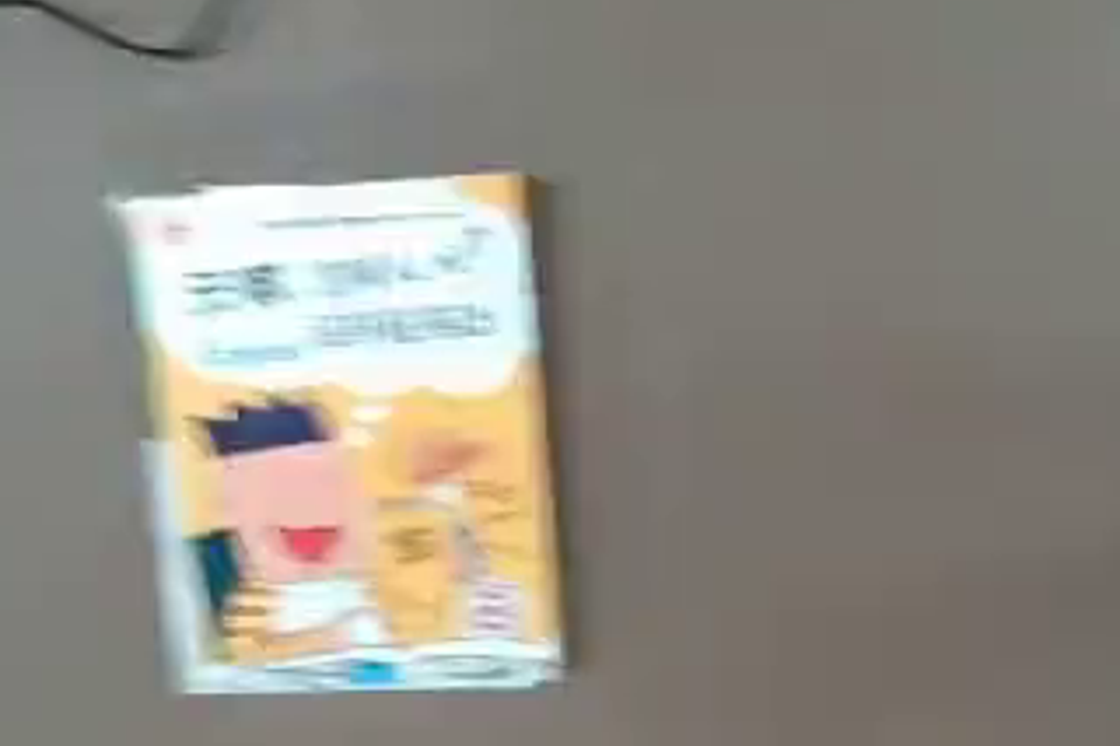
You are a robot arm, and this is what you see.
The width of the yellow-orange book near (348,436) is 18.7 cm.
